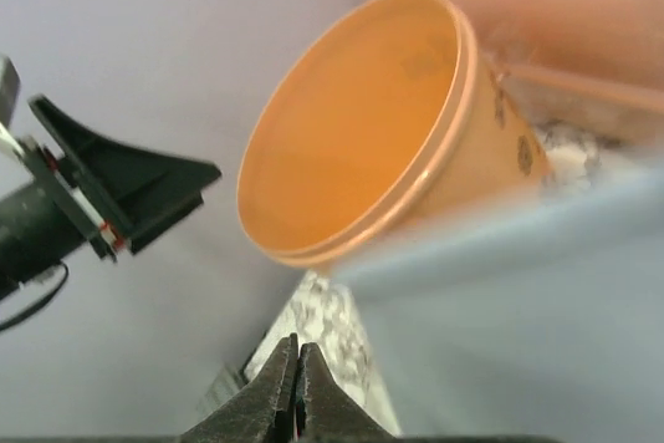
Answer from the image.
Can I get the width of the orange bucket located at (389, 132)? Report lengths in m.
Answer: Somewhere near 0.22 m.
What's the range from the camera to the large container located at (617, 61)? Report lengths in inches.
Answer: 14 in or so.
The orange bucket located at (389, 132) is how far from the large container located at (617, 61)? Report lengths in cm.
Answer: Around 20 cm, point to point.
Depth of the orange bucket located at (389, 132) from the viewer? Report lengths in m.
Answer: Estimated at 0.48 m.
